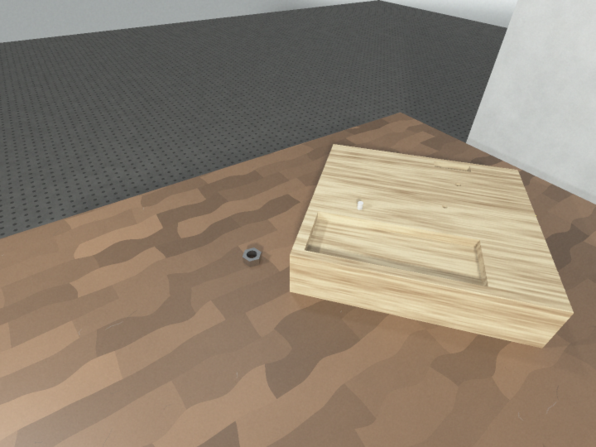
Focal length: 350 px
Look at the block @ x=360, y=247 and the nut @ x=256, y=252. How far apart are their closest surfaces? 3.6 centimetres
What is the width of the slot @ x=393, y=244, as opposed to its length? 5.2 centimetres
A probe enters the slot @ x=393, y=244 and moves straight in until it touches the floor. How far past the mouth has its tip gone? 0.9 centimetres
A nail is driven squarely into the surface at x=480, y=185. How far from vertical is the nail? 0 degrees
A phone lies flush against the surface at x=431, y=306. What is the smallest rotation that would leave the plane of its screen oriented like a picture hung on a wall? 0 degrees
